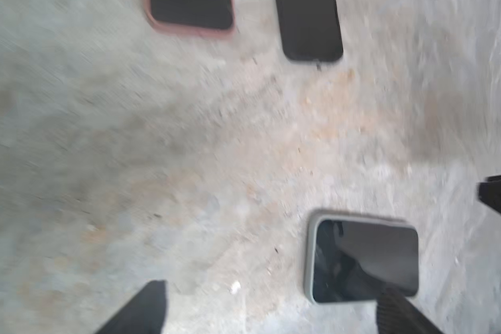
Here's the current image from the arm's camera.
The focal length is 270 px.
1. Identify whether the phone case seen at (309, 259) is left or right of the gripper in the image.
right
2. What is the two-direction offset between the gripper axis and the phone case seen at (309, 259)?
3.7 cm right and 11.2 cm down
